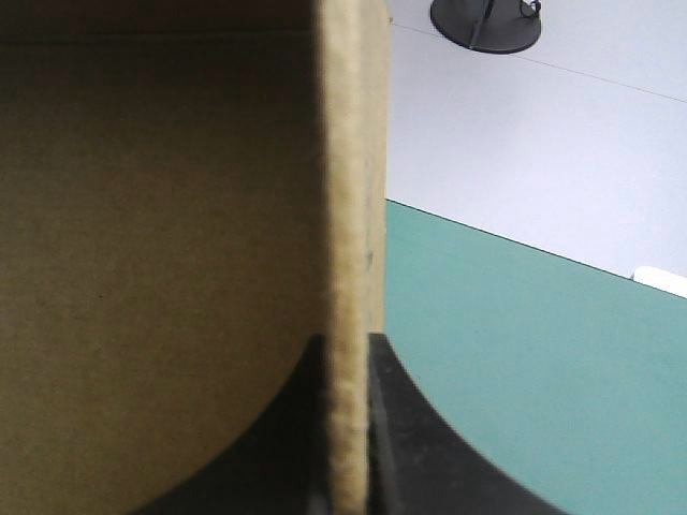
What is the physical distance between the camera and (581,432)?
52.6cm

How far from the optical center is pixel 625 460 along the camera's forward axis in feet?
1.68

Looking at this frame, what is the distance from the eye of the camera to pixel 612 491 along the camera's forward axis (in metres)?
0.50

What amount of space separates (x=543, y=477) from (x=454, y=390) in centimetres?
10.9

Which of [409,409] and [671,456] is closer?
[409,409]

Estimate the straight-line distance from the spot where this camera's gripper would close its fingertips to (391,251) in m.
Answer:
0.52

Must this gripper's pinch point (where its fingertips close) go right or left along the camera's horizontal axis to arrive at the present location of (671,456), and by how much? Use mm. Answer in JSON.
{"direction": "right", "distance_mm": 318}

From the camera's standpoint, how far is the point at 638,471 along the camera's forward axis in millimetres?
508

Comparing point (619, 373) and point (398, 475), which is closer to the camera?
point (398, 475)

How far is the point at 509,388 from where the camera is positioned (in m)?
0.55

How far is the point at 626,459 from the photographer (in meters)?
0.51

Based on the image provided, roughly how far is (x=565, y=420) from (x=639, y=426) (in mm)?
75

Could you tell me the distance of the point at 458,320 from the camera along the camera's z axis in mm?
590

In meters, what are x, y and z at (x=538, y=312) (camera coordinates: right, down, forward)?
(0.222, 0.091, 0.603)

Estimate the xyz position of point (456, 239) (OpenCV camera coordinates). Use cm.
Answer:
(14.2, 0.9, 65.6)

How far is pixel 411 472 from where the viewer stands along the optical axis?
6.8 centimetres

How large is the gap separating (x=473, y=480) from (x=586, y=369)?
1.860ft

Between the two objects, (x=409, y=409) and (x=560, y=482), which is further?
(x=560, y=482)

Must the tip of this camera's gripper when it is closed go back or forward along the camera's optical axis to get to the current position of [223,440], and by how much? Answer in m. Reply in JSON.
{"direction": "forward", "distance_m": 0.074}

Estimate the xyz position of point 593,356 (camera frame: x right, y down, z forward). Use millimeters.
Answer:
(270, 134, 575)

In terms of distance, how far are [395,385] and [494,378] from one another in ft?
1.63

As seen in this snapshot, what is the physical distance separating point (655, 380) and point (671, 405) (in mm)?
27

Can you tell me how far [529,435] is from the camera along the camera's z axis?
20.54 inches

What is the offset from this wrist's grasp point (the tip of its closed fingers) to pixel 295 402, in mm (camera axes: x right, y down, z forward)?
(-9, -4, -35)
